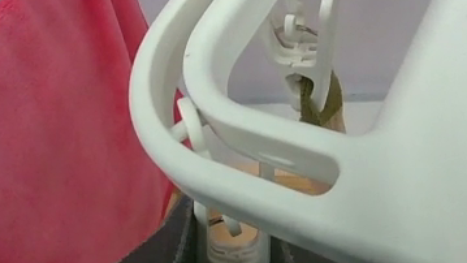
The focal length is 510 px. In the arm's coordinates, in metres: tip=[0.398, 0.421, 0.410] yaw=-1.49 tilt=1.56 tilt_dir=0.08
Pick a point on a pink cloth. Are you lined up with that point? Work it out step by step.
Pink cloth: pixel (11, 179)
Going straight down, the gripper lands at: (234, 198)
Gap right in the picture ≈ -0.152 m
Gap up in the picture ≈ 0.090 m
Picture right, in the arm's axes = (cos(yaw), sin(yaw)) = (cos(-1.49), sin(-1.49)) = (0.081, -0.997)
Picture up, in the arm's axes = (-sin(yaw), cos(yaw)) = (0.997, 0.081)
Move = gap right × picture right + gap up × picture up = -0.152 × (0.081, -0.997) + 0.090 × (0.997, 0.081) = (0.077, 0.159) m
New position = tip + move = (0.398, 0.421) + (0.077, 0.159) = (0.475, 0.580) m
Length of the move = √(0.077² + 0.159²) = 0.177 m
Lined up (within 0.02 m)? 0.177 ≥ 0.02, so no
